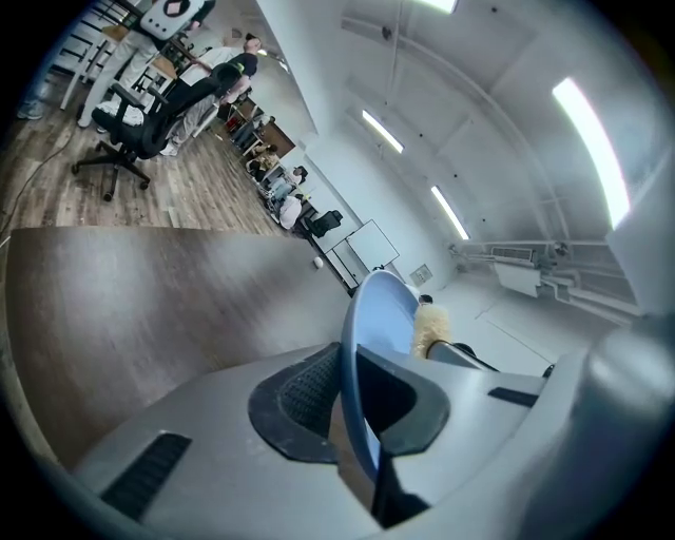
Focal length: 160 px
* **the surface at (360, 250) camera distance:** 401 centimeters
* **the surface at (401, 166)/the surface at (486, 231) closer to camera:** the surface at (486, 231)
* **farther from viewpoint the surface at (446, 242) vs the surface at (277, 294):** the surface at (446, 242)
